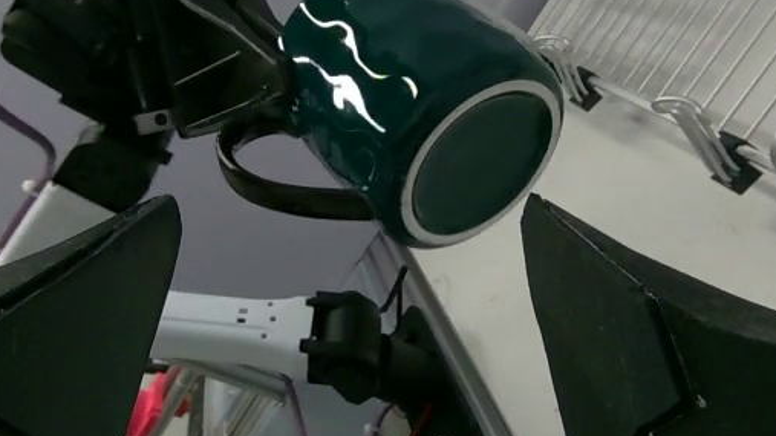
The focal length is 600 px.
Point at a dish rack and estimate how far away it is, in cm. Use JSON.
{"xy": [697, 11], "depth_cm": 55.4}
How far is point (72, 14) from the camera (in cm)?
29.4
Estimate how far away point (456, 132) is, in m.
0.191
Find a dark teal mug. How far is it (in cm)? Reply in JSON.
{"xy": [427, 106], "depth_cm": 18.3}
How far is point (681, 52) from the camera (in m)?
0.548
